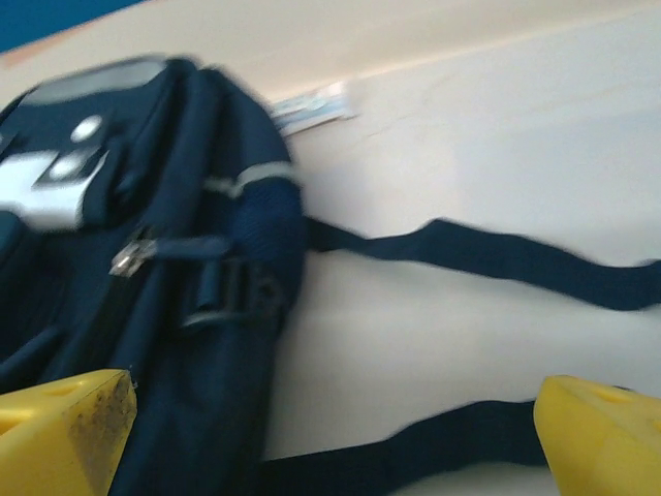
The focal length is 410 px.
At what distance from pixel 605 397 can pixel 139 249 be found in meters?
0.153

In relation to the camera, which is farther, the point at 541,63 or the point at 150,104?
the point at 541,63

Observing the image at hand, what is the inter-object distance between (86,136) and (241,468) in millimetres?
185

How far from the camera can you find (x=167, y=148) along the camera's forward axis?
22.1cm

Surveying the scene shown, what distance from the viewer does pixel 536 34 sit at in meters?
0.383

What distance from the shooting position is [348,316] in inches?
8.62

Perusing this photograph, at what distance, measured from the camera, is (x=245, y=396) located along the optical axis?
150 millimetres

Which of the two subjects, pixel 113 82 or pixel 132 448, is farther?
pixel 113 82

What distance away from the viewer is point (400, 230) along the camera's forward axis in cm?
25.2

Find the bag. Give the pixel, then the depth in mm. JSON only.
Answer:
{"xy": [124, 257], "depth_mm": 154}

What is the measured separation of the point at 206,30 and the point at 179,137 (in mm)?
287

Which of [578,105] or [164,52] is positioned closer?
[578,105]

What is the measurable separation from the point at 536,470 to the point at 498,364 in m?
0.043

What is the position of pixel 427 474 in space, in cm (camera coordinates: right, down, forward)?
(3.7, 8.6, 15.3)

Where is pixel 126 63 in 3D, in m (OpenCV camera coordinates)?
(-0.148, -0.135, 0.295)

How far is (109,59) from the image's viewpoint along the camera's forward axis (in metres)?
0.485

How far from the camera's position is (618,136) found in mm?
252

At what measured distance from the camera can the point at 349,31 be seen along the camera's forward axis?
0.427 meters
